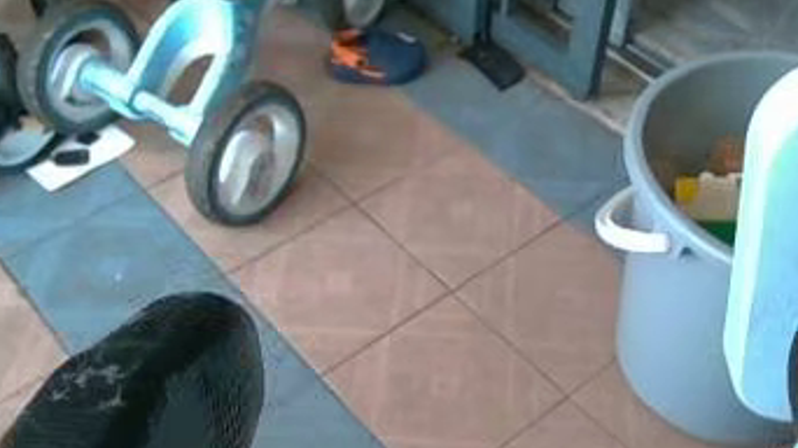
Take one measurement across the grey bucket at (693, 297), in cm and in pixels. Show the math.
True size ≈ 37.6 cm
Opposite edges: (689, 433), (702, 60)
Size in the image = sqrt((702 - 689)^2 + (433 - 60)^2) = 373 px
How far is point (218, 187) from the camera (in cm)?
107.4
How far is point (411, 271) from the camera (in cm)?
111.8
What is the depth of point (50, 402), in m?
0.072
